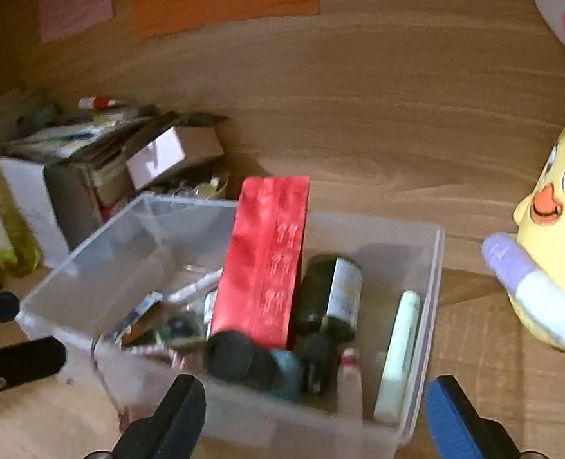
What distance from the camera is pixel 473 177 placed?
1.081 feet

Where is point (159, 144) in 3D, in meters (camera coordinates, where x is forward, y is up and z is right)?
(0.363, 0.083, -0.118)

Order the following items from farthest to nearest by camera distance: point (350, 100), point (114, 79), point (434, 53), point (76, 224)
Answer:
point (114, 79) > point (76, 224) > point (350, 100) > point (434, 53)

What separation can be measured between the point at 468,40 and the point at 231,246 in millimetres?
249

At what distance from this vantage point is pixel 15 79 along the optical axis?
0.48 m

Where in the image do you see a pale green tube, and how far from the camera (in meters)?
(401, 358), 0.234 meters

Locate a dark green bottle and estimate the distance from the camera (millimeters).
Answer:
(330, 294), 248 millimeters

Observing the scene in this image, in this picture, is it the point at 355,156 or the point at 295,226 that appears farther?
the point at 355,156

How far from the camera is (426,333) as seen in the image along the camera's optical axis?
0.18 m

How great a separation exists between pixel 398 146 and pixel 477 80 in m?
0.10

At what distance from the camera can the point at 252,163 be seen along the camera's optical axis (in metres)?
0.42

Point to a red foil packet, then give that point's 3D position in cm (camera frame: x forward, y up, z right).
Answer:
[266, 262], at (27.1, -2.2, -1.1)

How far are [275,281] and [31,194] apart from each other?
282 millimetres

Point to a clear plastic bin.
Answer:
[385,423]

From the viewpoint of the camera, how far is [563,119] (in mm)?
264

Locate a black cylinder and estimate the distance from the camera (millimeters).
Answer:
(240, 358), 166 millimeters

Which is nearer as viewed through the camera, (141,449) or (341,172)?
(141,449)

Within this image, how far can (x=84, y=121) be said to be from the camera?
403 millimetres

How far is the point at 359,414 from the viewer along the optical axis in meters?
0.21

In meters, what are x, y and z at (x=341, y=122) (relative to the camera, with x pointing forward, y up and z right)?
(0.358, 0.100, 0.053)

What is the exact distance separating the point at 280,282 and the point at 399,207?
172 mm

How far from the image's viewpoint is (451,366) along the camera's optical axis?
9.44 inches
